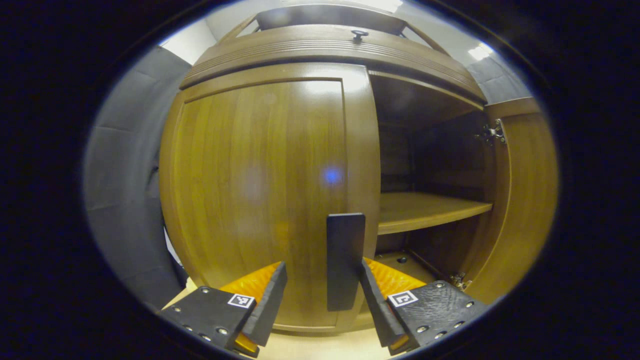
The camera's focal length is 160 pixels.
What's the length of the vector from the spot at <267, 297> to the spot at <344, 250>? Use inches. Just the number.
3
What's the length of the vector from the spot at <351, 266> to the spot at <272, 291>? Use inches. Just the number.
3
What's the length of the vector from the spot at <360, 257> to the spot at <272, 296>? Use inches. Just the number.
3
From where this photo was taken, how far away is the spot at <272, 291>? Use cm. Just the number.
8
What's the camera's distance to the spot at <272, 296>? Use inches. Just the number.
3
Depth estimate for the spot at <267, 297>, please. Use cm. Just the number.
7
